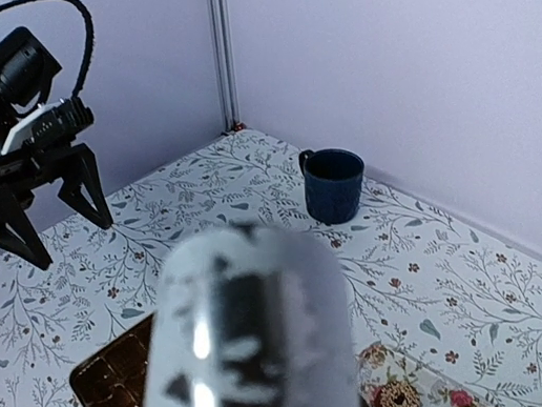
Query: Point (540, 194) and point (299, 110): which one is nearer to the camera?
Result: point (540, 194)
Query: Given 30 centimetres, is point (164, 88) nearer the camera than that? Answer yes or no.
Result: no
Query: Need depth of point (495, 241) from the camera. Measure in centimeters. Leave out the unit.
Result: 48.1
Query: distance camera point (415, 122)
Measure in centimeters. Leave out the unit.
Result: 53.4
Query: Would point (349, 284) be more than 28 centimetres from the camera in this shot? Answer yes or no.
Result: yes
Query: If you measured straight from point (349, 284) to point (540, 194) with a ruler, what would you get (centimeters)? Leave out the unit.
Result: 31.8
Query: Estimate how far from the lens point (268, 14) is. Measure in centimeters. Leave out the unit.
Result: 63.3
